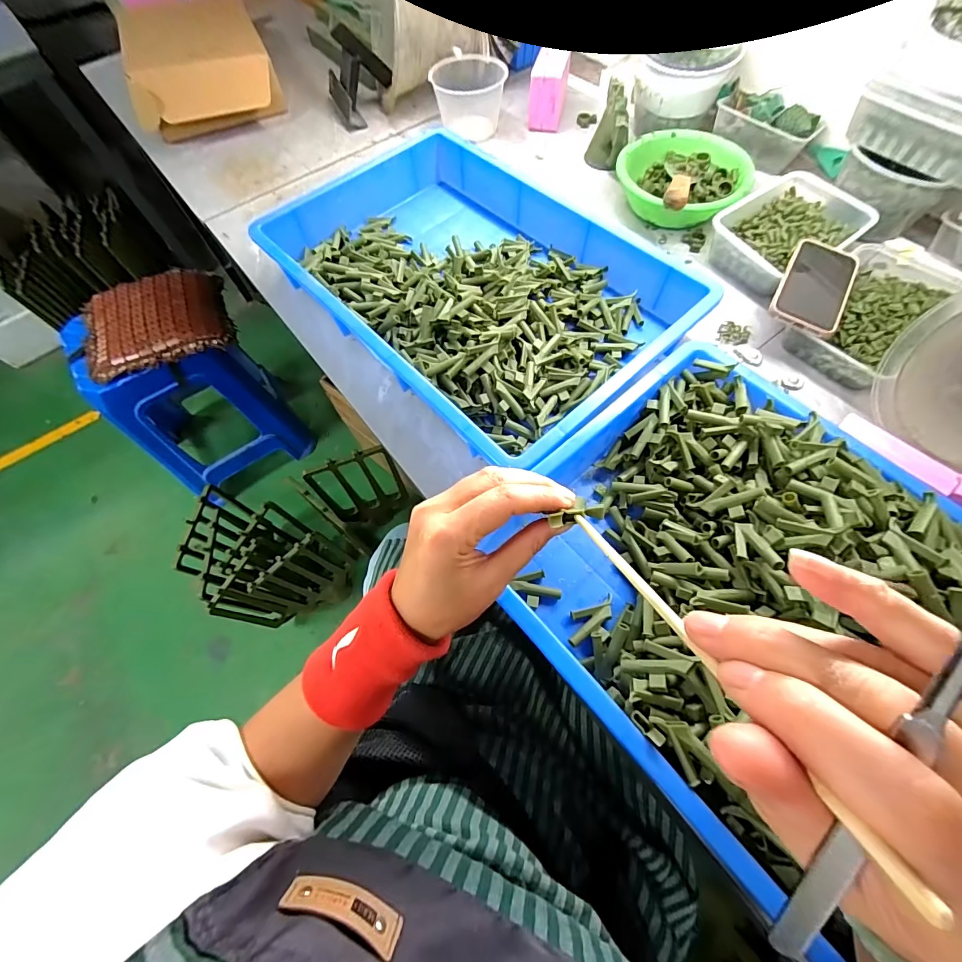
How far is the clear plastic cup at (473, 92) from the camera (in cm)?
81.7
